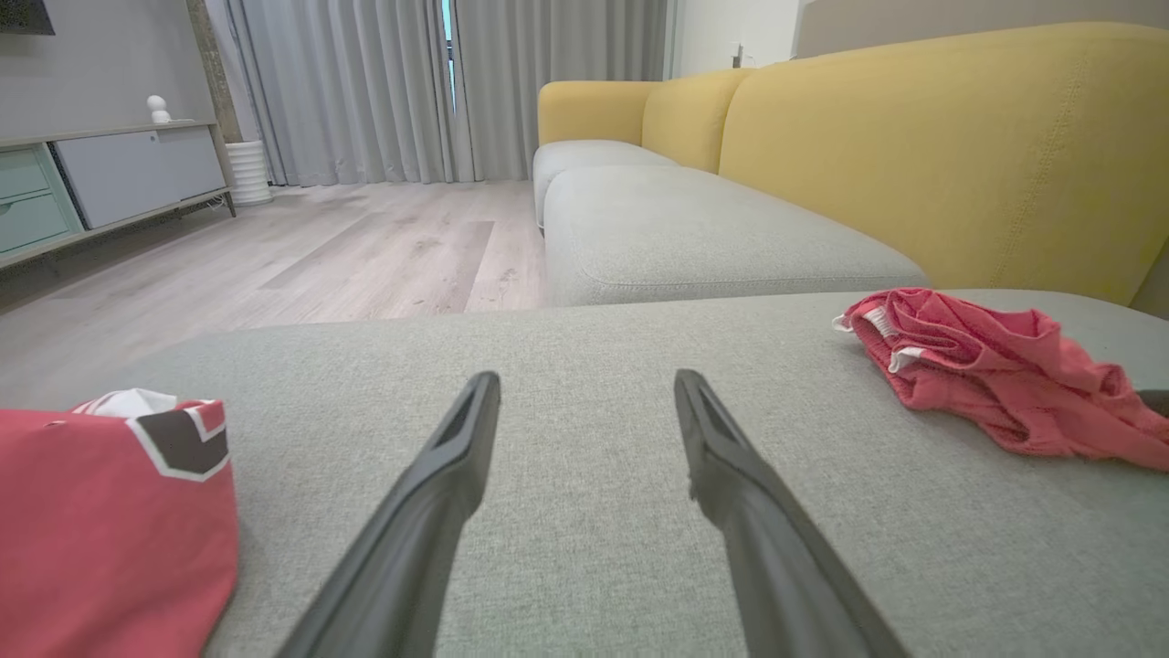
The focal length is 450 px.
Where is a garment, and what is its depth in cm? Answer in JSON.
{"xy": [100, 530], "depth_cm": 13.6}
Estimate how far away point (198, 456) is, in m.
0.16
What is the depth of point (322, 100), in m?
3.08
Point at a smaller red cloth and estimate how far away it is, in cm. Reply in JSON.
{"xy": [995, 385], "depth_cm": 22.8}
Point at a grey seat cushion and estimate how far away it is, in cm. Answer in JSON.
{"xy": [594, 584], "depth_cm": 17.6}
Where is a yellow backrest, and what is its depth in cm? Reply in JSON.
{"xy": [932, 146], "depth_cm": 70.2}
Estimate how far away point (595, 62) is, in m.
3.15
